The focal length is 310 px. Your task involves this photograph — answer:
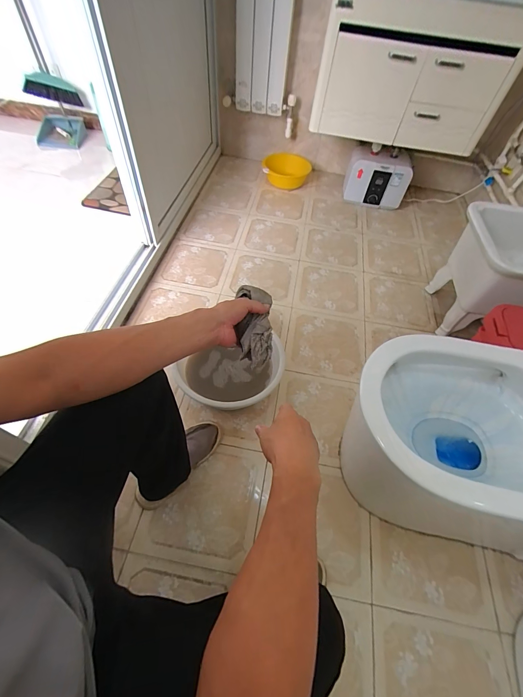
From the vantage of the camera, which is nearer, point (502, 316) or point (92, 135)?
point (502, 316)

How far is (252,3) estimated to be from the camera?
1.074m

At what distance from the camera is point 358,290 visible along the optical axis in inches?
53.03

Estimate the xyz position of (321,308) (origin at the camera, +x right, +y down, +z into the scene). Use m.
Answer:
(0.249, -0.166, 1.268)

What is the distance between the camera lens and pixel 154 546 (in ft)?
2.493

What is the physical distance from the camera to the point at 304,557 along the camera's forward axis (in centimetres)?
29.8

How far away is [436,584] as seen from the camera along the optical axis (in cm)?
76.2

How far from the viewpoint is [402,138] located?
135.0cm

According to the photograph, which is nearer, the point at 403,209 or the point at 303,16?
the point at 303,16

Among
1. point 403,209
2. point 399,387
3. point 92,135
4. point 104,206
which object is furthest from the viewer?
point 92,135

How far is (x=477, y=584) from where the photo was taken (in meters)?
0.771

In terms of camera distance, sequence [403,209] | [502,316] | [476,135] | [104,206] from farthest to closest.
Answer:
[403,209]
[104,206]
[476,135]
[502,316]

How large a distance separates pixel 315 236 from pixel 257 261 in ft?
1.199

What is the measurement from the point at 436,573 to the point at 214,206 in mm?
1702

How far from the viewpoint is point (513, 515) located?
0.490 metres

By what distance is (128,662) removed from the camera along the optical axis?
0.364 metres

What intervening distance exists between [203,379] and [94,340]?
566mm

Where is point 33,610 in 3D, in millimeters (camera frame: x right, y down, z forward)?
(-208, 240, 279)

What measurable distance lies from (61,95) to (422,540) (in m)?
2.490

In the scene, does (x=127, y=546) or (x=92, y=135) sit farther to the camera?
(x=92, y=135)

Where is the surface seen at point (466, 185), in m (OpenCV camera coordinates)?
(1.182, -0.939, 1.760)

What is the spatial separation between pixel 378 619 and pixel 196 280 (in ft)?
3.946

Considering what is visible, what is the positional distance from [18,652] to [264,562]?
0.209m
